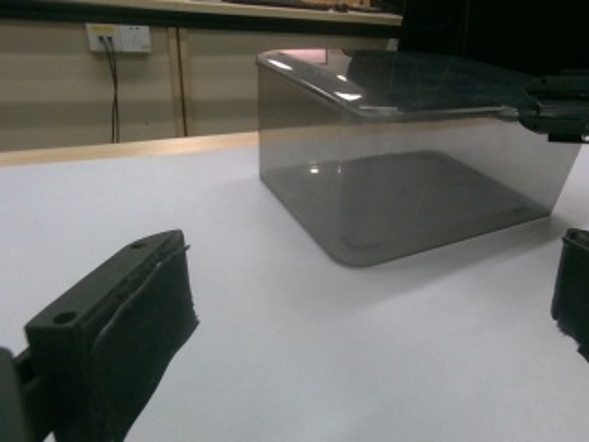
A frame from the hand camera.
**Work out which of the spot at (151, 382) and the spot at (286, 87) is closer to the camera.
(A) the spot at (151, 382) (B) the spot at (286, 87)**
A

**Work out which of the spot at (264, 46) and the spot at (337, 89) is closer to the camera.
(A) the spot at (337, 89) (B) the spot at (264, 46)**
A

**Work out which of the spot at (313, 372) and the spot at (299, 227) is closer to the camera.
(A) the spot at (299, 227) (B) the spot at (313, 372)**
B

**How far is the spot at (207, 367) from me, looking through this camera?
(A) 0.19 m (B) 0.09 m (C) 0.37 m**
A

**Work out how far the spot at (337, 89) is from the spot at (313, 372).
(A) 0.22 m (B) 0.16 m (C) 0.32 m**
B

